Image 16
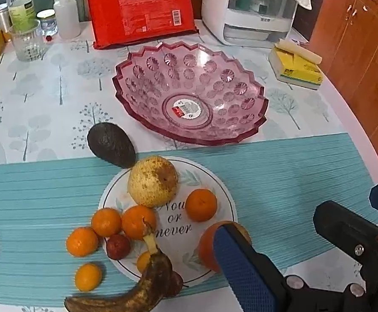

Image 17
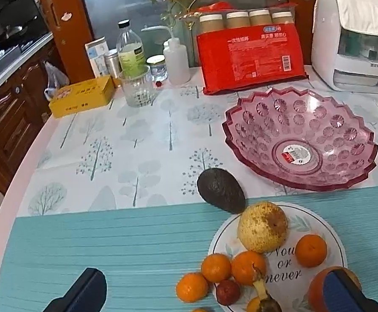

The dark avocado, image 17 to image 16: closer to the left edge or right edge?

left edge

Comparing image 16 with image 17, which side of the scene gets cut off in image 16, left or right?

left

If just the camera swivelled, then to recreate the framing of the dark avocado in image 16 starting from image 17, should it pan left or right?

right

